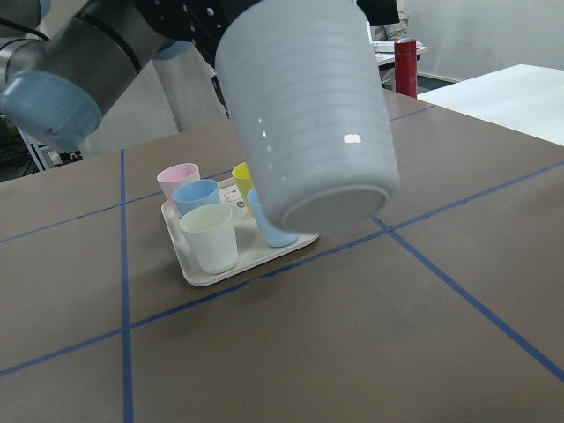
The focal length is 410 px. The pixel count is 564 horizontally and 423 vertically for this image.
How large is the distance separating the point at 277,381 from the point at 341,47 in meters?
0.337

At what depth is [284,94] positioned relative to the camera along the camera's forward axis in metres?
0.232

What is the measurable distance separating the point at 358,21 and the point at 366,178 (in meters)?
0.101

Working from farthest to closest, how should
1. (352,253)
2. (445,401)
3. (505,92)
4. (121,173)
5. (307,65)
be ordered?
(505,92) > (121,173) > (352,253) > (445,401) > (307,65)

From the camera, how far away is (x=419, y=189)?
704 mm

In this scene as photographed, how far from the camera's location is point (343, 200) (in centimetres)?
23.8

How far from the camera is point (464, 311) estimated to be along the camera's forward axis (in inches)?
18.13

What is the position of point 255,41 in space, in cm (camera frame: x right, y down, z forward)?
(-1.6, -9.9, 24.1)

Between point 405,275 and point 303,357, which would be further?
point 405,275

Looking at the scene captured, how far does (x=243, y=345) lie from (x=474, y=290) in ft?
0.923

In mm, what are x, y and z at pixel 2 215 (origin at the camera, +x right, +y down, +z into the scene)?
(-654, 12, 946)

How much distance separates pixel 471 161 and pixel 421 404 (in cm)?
51.4

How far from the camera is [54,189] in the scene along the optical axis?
102.3 centimetres

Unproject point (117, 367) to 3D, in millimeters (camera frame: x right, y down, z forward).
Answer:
(-197, 187, 484)

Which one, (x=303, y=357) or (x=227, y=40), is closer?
(x=227, y=40)

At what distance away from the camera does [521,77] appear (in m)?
1.417

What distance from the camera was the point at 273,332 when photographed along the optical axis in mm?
485

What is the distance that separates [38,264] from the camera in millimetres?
723

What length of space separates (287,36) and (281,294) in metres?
0.373

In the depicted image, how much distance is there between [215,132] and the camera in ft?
3.884

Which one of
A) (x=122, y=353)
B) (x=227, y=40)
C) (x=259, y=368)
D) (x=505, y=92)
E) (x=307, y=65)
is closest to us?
(x=307, y=65)

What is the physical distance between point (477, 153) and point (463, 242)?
291 millimetres
